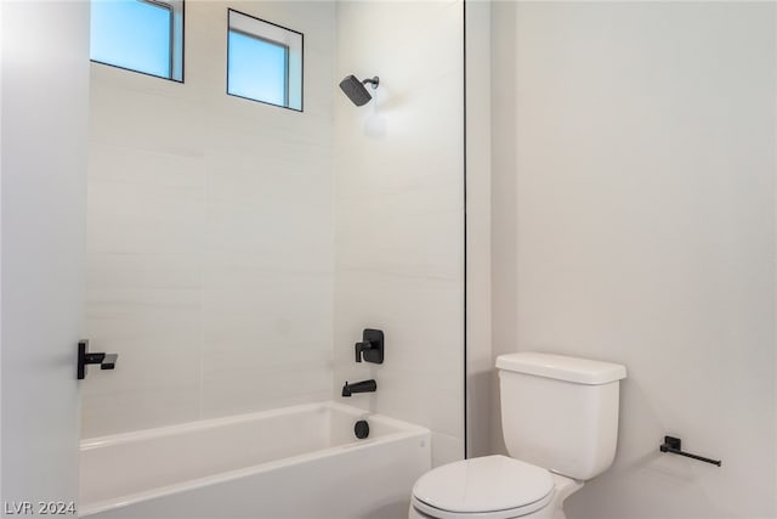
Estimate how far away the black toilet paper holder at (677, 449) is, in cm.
161.2
